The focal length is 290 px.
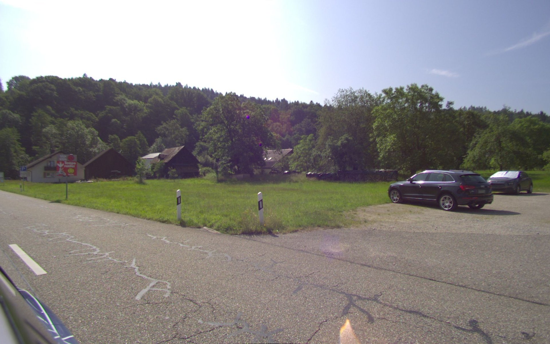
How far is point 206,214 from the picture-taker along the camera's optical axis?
39.8 feet

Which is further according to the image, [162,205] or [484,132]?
[484,132]

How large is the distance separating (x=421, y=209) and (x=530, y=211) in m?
3.91

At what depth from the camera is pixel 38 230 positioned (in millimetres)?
7868

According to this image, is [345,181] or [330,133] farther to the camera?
[330,133]

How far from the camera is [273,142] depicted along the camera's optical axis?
57277mm

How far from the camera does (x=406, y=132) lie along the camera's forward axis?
118ft

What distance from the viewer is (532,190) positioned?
19.1m

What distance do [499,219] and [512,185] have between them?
10.9 meters

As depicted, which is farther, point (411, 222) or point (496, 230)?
point (411, 222)

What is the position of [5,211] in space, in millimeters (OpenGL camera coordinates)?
(-11738, -1737, -12635)

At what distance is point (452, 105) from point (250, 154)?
3149 cm

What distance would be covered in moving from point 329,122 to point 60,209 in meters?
43.1

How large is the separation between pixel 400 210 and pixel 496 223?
381cm

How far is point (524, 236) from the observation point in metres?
6.68

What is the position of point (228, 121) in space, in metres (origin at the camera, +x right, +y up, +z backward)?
(-8.10, 9.16, -54.21)

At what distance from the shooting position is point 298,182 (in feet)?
139

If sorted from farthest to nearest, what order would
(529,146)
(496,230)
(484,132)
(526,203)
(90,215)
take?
(484,132)
(529,146)
(526,203)
(90,215)
(496,230)

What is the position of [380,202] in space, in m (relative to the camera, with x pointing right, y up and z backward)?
(5.44, -1.54, -14.21)

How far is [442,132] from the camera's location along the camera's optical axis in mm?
35400

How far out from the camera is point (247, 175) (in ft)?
164

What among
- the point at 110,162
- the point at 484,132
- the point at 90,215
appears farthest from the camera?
the point at 110,162

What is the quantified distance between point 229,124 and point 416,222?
4464 cm
